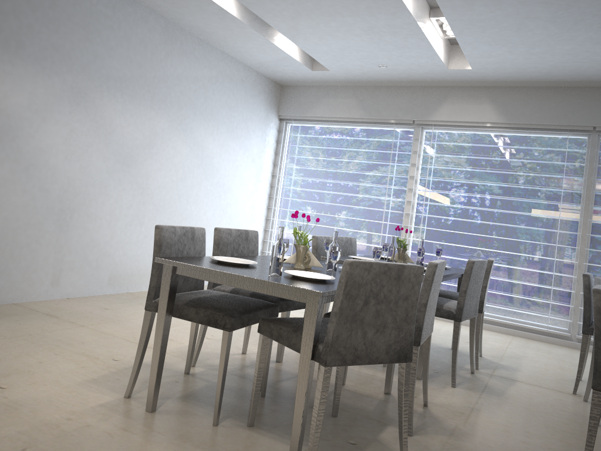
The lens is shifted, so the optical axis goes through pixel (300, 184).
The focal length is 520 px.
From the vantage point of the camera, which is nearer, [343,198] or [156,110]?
[156,110]

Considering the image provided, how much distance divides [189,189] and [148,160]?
0.65m

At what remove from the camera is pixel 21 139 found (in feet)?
11.9

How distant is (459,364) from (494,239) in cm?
213

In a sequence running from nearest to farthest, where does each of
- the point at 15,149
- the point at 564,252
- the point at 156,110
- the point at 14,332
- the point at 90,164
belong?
the point at 14,332, the point at 15,149, the point at 90,164, the point at 156,110, the point at 564,252

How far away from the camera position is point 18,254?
367 cm

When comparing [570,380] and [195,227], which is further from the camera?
[570,380]

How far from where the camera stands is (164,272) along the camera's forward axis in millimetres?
2175

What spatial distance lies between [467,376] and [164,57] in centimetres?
363

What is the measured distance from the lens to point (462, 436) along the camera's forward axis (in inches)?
92.4

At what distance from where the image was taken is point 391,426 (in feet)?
7.69

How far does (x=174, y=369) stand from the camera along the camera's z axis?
2.73 m

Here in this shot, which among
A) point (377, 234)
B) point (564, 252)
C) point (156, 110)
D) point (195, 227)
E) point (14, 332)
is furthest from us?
point (377, 234)

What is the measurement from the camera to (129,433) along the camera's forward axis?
76.2 inches

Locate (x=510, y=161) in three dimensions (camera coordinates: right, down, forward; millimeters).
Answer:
(2212, -246, 5454)

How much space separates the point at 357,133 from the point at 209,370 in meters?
4.02

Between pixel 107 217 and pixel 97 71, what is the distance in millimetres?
1192

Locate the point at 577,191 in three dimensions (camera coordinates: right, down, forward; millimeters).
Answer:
(2745, 64, 5136)

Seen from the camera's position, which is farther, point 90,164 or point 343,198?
point 343,198

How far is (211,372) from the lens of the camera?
2754 millimetres

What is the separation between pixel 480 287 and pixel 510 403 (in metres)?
0.76

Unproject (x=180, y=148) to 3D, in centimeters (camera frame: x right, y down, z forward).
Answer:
(-117, -35, 507)

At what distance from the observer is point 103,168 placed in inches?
168
